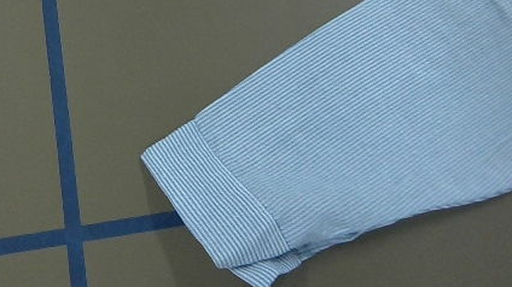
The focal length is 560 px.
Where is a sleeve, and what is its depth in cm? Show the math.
Location: (419, 104)
Endpoints: (348, 11), (464, 204)
Size in the image = sqrt((464 - 348)^2 + (204 - 11)^2) = 225 px
Physical size: about 15.0 cm
Depth = focal length * physical size / size in the image = 560 * 15.0 / 225 = 37.3 cm
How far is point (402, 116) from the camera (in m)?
0.382
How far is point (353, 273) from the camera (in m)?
0.358
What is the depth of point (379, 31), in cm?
39.7
